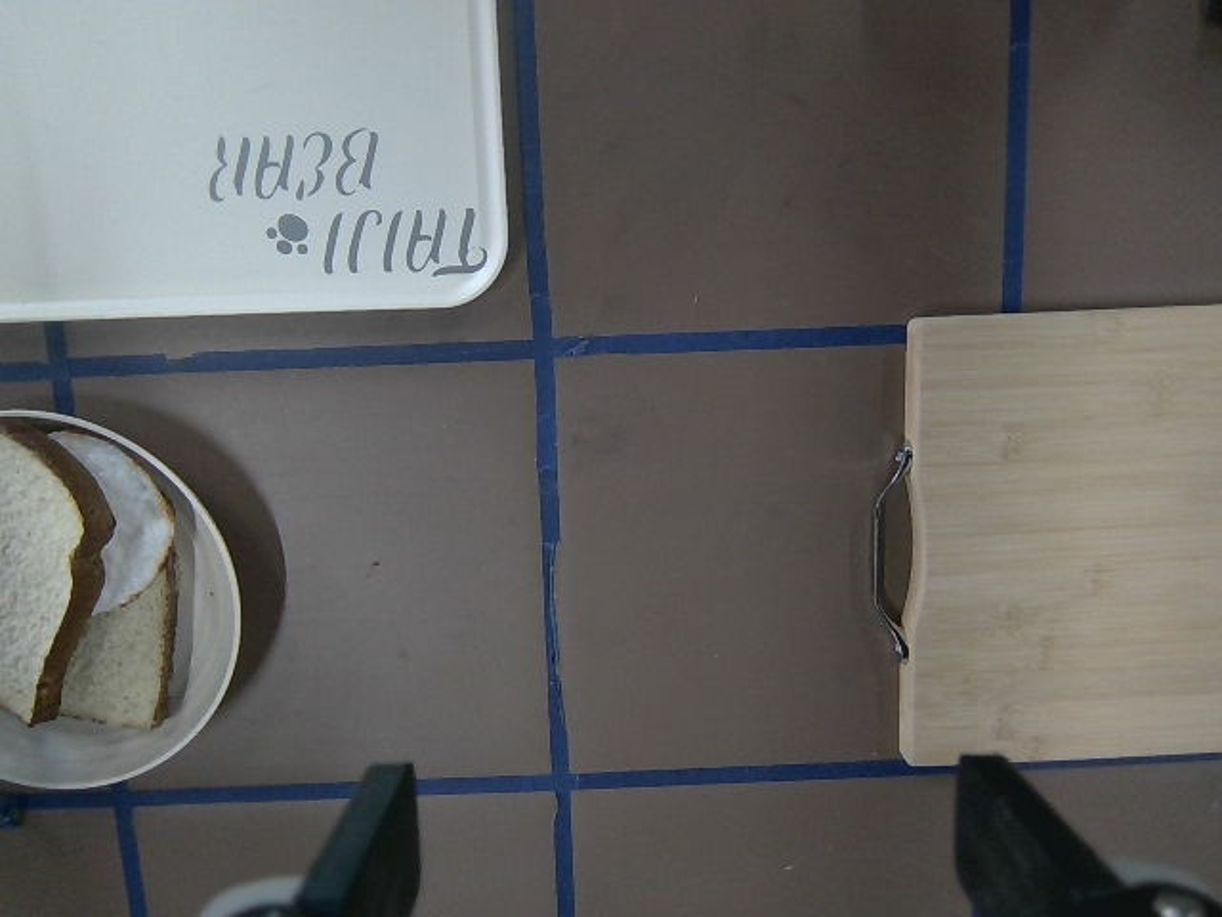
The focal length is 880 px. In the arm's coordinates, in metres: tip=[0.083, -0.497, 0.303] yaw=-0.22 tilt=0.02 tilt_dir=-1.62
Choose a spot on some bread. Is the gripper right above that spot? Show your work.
Bread: pixel (58, 524)
Spot straight below the gripper: (637, 502)
Offset right in the image: about -0.271 m
Offset up in the image: about 0.004 m
Image right, in the arm's axes = (cos(yaw), sin(yaw)) = (cos(-0.22), sin(-0.22)) = (0.976, -0.218)
Image up, in the arm's axes = (-sin(yaw), cos(yaw)) = (0.218, 0.976)
Move = offset right * image right + offset up * image up = -0.271 * (0.976, -0.218) + 0.004 * (0.218, 0.976) = (-0.264, 0.063) m
New position = tip + move = (0.083, -0.497) + (-0.264, 0.063) = (-0.181, -0.434) m
Distance to move = sqrt((-0.264)^2 + 0.063^2) = 0.271 m
Lined up (within 0.02 m)? 0.271 >= 0.02, so no
